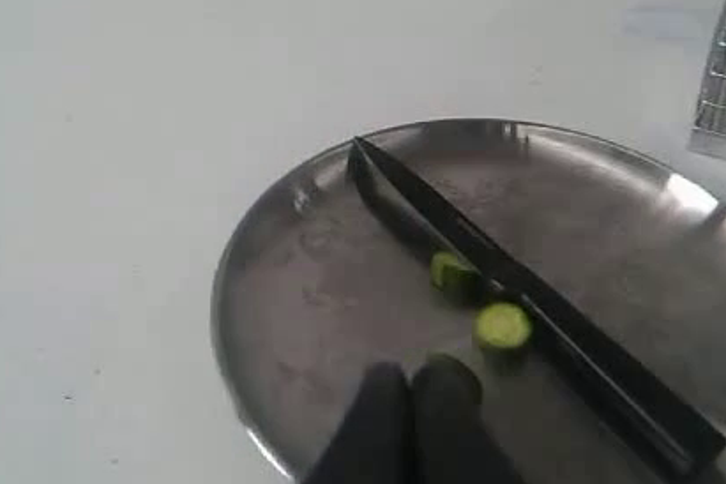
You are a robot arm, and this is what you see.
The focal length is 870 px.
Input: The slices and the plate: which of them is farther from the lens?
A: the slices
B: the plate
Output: B
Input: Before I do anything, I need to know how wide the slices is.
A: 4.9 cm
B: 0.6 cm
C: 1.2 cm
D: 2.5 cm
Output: D
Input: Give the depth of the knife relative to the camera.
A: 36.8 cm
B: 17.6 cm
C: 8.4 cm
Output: A
